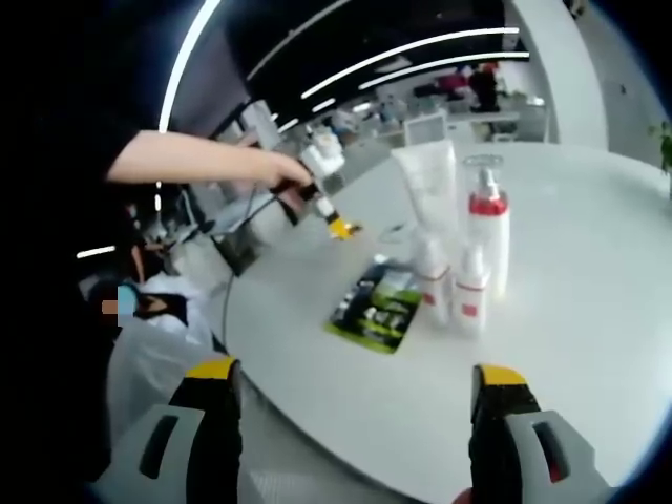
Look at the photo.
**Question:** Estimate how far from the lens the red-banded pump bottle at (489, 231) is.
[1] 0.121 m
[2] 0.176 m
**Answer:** [2] 0.176 m

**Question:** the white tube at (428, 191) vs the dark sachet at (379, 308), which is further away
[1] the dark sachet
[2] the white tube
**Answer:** [1] the dark sachet

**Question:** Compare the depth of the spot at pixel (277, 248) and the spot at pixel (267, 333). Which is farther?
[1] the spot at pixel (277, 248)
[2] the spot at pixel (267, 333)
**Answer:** [1] the spot at pixel (277, 248)

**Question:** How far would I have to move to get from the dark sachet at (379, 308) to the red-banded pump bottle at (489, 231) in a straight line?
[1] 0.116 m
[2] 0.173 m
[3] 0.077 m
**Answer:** [2] 0.173 m

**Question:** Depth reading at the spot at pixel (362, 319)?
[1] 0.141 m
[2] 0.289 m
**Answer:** [2] 0.289 m

